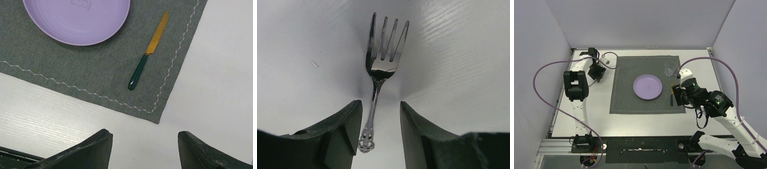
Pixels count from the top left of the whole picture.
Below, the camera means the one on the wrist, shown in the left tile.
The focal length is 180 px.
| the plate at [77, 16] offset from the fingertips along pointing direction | 0.299 metres |
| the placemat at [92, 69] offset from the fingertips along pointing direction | 0.228 metres |
